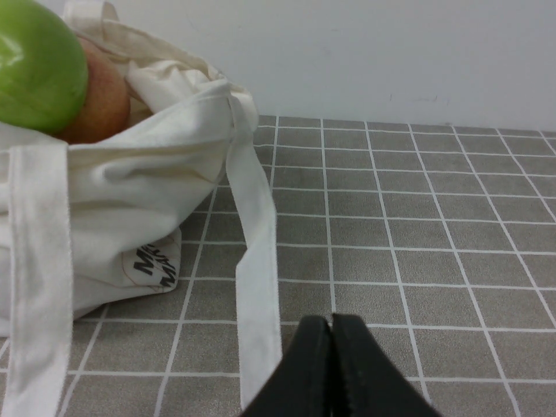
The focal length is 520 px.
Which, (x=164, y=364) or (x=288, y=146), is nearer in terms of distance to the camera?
(x=164, y=364)

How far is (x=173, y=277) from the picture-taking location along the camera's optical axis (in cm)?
34.5

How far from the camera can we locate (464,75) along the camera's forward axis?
21.30 inches

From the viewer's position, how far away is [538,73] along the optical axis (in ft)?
1.76

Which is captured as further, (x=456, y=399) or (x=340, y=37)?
(x=340, y=37)

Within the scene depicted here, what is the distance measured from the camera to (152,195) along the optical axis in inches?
11.47

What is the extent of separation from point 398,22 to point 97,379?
41.1cm

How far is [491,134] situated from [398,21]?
0.17 meters

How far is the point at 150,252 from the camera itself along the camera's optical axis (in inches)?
13.34

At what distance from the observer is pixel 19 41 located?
0.860ft

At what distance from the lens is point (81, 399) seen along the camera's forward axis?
278 millimetres

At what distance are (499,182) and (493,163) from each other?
3.8 cm

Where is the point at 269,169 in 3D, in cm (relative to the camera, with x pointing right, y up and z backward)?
(-0.8, 3.6, -47.8)

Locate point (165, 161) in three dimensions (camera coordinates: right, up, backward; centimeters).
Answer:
(-6.0, 2.5, -28.5)

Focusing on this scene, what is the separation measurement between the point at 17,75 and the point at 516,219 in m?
0.38

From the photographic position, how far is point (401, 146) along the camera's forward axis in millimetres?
533

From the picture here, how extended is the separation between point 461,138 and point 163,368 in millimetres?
404

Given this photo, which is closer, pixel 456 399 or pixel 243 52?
pixel 456 399

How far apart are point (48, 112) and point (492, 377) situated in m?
0.25

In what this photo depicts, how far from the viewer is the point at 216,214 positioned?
41.8 centimetres

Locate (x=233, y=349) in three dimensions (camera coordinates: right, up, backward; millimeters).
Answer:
(-26, -83, -309)
